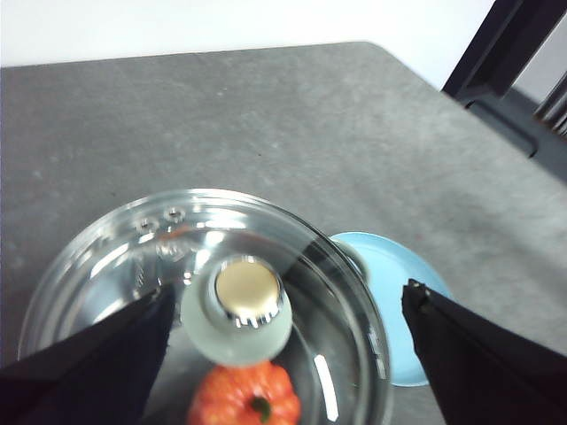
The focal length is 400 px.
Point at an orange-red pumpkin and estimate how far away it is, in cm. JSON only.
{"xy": [244, 398], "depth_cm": 28.3}
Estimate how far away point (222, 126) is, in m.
0.662
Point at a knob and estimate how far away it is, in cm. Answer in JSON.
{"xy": [241, 305], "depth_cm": 22.9}
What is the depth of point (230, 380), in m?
0.289
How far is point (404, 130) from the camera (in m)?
0.830
